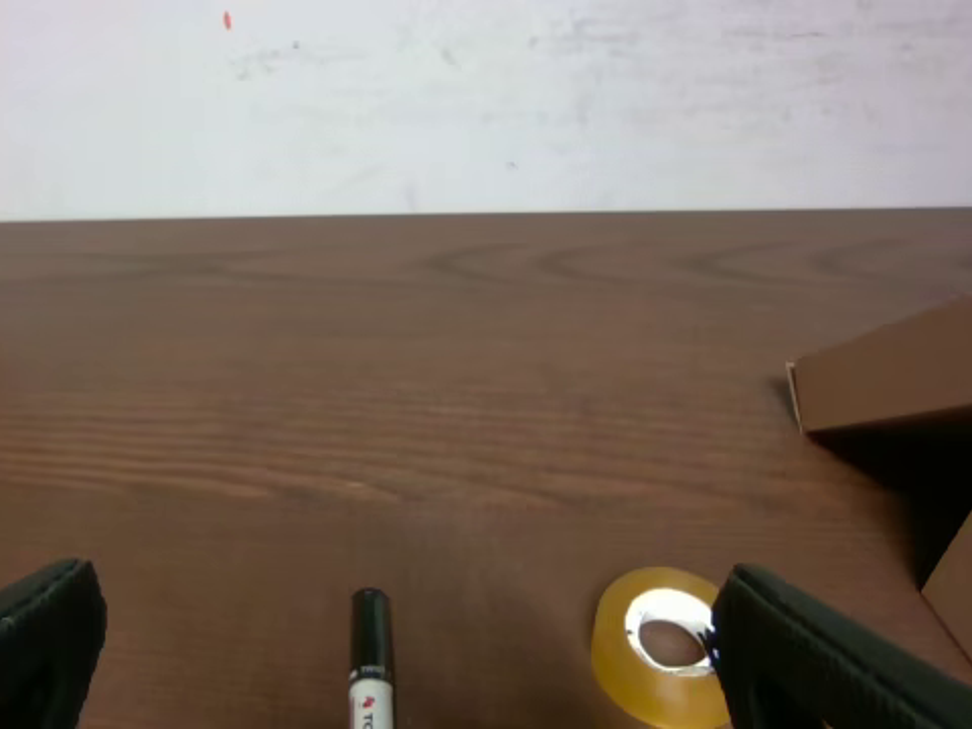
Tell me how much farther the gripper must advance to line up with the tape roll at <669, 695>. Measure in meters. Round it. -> 0.08 m
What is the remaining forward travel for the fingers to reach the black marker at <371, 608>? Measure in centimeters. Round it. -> 12 cm
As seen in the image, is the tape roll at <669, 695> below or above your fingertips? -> Below
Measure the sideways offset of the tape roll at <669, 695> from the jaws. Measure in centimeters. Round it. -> Right 9 cm
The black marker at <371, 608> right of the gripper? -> No
